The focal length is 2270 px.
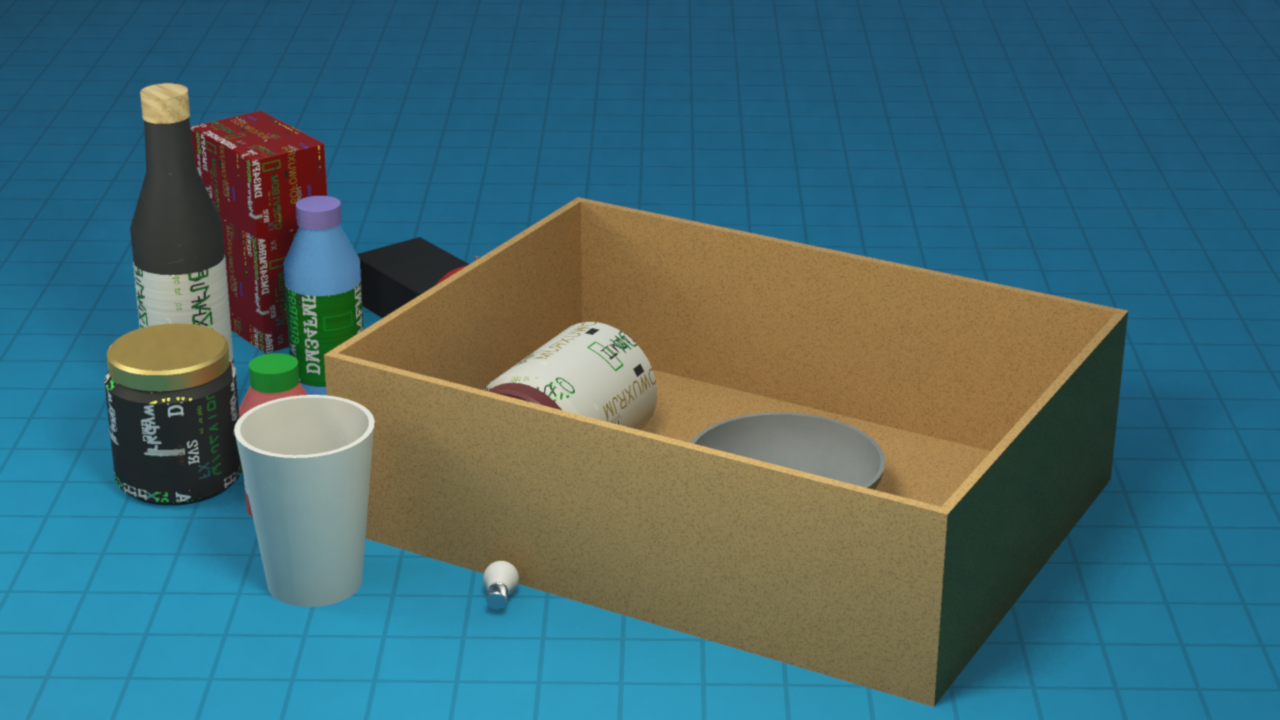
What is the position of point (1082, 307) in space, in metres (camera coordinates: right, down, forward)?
(0.279, -0.033, 1.431)

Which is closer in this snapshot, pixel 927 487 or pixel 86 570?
pixel 86 570

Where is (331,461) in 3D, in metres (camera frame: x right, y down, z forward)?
(-0.174, 0.057, 1.280)

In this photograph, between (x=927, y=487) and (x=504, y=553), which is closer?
(x=504, y=553)

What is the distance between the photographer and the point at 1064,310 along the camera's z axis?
4.718 ft

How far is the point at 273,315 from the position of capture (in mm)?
1636

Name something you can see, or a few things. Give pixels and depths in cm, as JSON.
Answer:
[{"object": "jar", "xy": [172, 414], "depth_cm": 140.5}, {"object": "bulb", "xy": [500, 583], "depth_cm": 132.2}]

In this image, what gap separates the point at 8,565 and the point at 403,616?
0.822 feet

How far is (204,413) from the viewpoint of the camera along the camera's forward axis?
1415 millimetres

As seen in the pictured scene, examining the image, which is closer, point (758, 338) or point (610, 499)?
point (610, 499)

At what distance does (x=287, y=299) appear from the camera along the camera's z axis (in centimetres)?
154.8

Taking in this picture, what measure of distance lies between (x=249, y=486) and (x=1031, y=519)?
0.454 m

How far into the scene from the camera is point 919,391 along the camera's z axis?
4.964ft

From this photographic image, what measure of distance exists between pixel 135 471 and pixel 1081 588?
0.588 meters

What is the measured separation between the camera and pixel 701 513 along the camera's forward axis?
1265 millimetres

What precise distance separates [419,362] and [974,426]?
1.209ft

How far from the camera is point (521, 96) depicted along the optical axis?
7.122 ft

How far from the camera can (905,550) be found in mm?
1207
